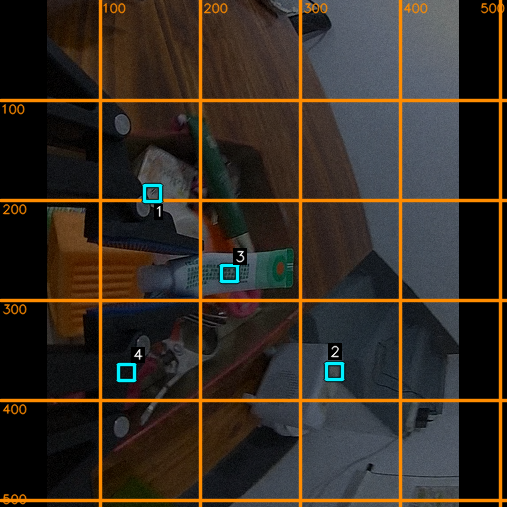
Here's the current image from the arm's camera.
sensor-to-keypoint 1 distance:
17.8 cm
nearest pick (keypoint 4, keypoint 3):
Keypoint 4
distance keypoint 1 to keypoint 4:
13.9 cm
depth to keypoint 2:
62.9 cm
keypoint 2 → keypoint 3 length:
62.0 cm
